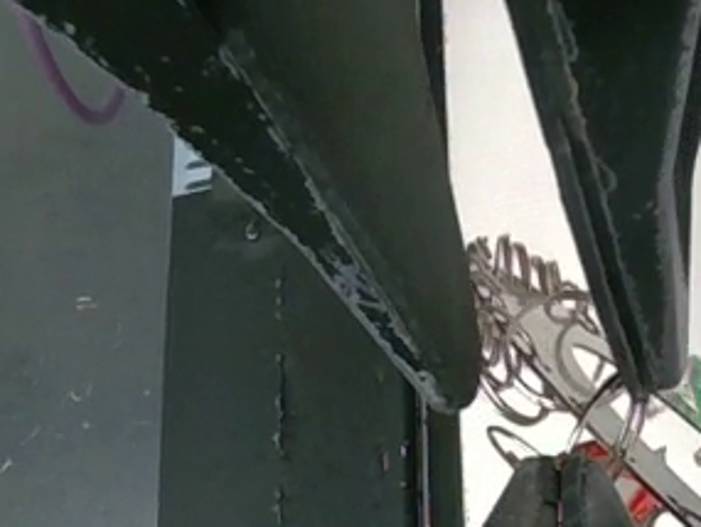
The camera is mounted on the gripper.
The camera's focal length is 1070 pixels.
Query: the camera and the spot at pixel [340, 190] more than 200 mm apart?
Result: no
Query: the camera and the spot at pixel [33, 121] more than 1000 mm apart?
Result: no
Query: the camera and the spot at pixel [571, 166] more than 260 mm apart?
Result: no
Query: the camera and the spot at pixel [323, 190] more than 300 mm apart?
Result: no
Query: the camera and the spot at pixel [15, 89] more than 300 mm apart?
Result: yes
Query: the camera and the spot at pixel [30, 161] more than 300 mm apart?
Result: yes
